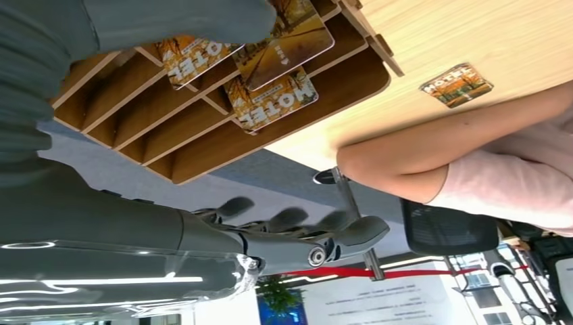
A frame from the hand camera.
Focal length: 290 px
the surface at (249, 55) observed depth:
96 millimetres
the surface at (299, 74) camera range:
100 millimetres
distance from camera to the surface at (299, 100):
101 millimetres
